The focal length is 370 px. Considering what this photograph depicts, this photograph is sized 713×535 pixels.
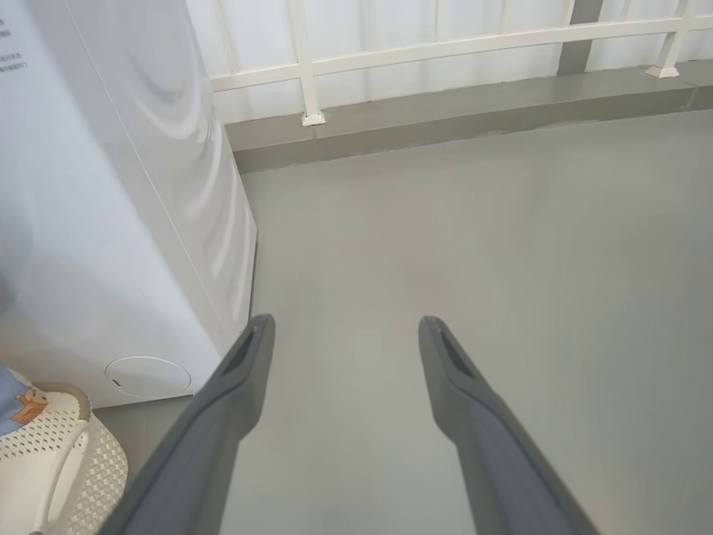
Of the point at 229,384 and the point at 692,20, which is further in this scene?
the point at 692,20

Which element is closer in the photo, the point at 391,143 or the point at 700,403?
the point at 700,403

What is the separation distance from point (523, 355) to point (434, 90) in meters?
0.93

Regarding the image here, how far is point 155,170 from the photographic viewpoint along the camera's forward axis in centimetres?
34.5

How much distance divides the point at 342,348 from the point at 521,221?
45.0cm

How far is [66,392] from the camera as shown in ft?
1.30

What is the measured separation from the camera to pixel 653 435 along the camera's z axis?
1.450 feet

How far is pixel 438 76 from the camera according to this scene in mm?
1149

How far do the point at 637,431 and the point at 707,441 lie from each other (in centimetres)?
7.5

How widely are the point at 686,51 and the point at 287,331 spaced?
1419mm

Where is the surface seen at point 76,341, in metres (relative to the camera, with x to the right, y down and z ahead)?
(-0.321, 0.085, 0.399)

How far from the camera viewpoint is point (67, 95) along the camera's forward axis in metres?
0.24

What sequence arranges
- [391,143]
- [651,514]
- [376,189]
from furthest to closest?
[391,143], [376,189], [651,514]

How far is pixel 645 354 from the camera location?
521 mm

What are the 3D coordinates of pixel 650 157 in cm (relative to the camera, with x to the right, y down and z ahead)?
(67.9, -25.3, 87.7)

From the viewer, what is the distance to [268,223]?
2.732 feet

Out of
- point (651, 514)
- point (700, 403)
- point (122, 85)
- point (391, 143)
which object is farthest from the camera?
point (391, 143)

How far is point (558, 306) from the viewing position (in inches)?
23.26

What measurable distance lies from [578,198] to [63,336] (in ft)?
3.00

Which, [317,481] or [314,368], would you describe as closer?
[317,481]

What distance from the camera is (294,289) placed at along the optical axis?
670 millimetres

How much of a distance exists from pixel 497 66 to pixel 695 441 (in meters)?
1.09

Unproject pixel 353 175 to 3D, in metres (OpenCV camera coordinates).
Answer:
(-0.012, -0.234, 0.952)
